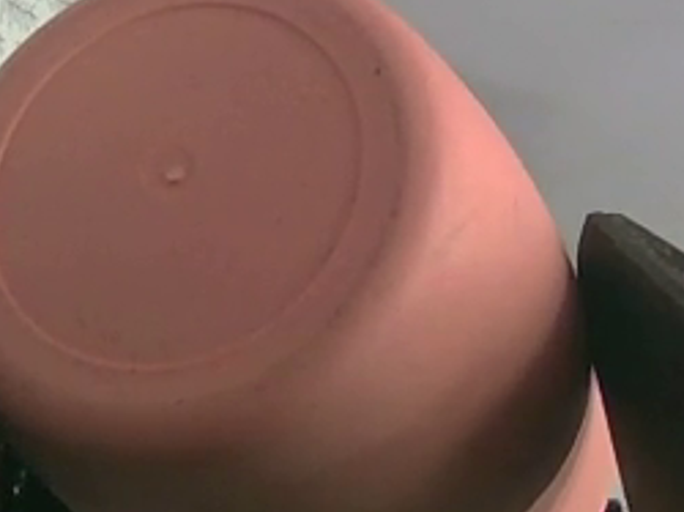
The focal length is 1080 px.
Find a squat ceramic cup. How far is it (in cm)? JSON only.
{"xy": [255, 277], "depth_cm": 9.7}
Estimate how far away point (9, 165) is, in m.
0.109
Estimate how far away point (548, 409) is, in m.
0.120
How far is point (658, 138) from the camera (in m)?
0.639
